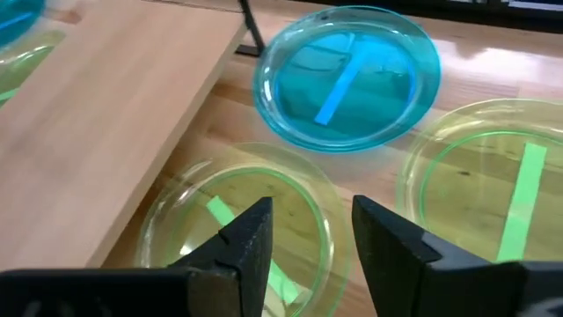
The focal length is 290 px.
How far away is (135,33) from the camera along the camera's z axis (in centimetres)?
27.8

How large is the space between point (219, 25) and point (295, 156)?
5.40 inches

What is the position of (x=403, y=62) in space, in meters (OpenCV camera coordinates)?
(0.101, -0.083, 0.248)

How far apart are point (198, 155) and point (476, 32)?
26.7 centimetres

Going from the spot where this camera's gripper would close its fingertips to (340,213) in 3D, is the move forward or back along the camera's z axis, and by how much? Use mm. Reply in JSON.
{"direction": "forward", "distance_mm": 98}

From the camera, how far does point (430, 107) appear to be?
22.6cm

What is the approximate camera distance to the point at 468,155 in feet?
0.671

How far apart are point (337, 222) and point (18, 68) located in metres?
0.454

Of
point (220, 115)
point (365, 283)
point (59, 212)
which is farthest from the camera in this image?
point (220, 115)

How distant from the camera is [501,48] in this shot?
0.769ft

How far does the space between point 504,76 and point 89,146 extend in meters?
0.334

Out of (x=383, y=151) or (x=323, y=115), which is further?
(x=323, y=115)

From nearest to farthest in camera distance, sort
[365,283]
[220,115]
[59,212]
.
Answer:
1. [365,283]
2. [59,212]
3. [220,115]

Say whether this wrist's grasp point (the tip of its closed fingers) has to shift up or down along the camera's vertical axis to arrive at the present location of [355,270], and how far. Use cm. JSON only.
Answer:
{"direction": "down", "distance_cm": 5.5}

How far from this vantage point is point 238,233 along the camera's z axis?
0.073 m

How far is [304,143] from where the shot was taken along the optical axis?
0.236 m

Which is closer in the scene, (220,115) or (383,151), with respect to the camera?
(383,151)

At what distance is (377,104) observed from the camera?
0.777 ft

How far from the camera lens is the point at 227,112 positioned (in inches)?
10.61

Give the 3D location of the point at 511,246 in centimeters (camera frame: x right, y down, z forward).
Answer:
(13.8, 5.4, 17.5)

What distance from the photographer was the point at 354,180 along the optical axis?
21.5cm

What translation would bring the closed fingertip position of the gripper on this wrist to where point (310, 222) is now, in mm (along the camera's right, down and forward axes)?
(7, 28, 99)

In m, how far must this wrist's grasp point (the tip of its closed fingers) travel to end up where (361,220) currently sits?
0.021

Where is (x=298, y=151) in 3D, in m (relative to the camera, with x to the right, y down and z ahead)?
(0.009, -0.006, 0.236)

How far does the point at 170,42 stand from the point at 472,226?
0.928ft

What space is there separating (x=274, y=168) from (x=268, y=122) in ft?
0.143
